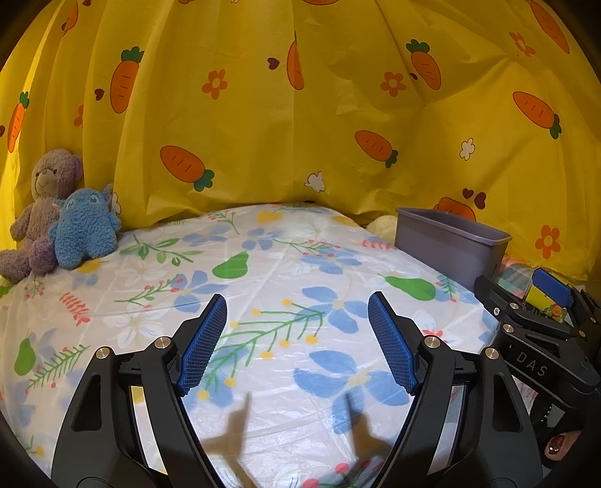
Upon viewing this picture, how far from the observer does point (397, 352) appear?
0.250 feet

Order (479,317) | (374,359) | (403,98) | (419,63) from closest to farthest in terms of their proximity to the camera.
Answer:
(374,359)
(479,317)
(419,63)
(403,98)

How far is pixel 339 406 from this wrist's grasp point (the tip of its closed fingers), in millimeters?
115

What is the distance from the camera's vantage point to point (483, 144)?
0.433 metres

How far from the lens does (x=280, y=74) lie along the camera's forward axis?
0.411m

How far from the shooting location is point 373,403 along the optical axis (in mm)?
153

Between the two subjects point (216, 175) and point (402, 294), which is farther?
point (216, 175)

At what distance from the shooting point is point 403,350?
0.234 feet

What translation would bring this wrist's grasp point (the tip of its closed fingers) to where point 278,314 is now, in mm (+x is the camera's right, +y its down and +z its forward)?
(-23, 56, 136)

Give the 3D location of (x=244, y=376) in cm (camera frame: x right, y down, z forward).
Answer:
(-4.9, 12.7, 18.1)

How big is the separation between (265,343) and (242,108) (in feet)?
1.604

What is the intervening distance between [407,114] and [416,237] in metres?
0.469

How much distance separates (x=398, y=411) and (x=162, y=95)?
2.306ft

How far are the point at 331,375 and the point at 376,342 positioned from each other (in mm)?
66

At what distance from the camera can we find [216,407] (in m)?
0.146

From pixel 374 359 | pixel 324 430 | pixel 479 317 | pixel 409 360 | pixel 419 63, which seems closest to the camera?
pixel 409 360

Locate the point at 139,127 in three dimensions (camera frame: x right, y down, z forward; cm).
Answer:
(-33.5, -23.7, 35.8)

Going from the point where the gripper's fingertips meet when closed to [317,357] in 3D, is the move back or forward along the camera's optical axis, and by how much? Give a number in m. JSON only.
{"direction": "forward", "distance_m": 0.077}

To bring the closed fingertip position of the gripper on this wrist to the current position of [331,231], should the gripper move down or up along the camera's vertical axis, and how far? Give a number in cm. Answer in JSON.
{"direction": "up", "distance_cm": 5.1}

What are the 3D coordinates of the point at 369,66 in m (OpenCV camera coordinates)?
(0.209, -0.503, 0.500)

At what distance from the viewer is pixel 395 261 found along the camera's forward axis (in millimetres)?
385

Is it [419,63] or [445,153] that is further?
[445,153]

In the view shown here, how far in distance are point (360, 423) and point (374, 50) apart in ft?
2.563

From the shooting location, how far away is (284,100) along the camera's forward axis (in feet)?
1.459

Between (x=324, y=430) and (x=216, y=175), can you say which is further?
(x=216, y=175)

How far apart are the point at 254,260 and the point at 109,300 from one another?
25.8 cm

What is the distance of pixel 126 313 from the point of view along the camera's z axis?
0.237 meters
